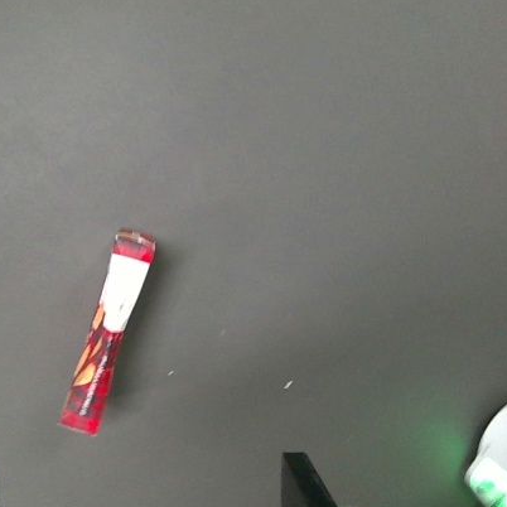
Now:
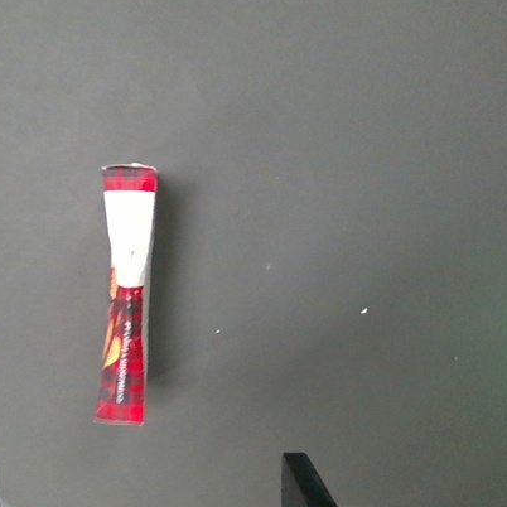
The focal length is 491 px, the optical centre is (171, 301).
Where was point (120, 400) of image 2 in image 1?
[82, 413]
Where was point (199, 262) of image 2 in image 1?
[170, 316]
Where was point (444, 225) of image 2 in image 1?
[364, 333]
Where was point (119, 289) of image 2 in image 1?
[103, 328]
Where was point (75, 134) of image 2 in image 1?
[97, 191]
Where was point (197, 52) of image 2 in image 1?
[209, 155]
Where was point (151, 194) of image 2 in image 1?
[147, 265]
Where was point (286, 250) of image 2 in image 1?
[241, 323]
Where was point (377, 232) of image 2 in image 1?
[313, 327]
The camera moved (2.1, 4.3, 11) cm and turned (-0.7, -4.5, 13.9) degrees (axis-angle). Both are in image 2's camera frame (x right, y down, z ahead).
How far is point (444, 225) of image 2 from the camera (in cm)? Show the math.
In image 1: (364, 333)
Lens distortion: small
Without the rotation = (364, 333) rotated by (0.7, 4.5, -13.9) degrees = (411, 274)
Parallax in y = 274 - 225 = 49 px
Pixels from centre = 274 - 301 = -27 px
Depth = (focal length * move down - pixels from centre * move ahead) / parallax = (491 * 4.3 - (-27) * 11) / 49 = (2111.3 - (-297)) / 49 = 2408.3 / 49 = 49.1 cm
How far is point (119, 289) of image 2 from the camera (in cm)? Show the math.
In image 1: (103, 328)
Lens distortion: small
Without the rotation = (103, 328) rotated by (0.7, 4.5, -13.9) degrees = (149, 333)
Parallax in y = 333 - 289 = 44 px
Pixels from centre = 333 - 301 = 32 px
Depth = (focal length * move down - pixels from centre * move ahead) / parallax = (491 * 4.3 - 32 * 11) / 44 = (2111.3 - 352) / 44 = 1759.3 / 44 = 40.0 cm
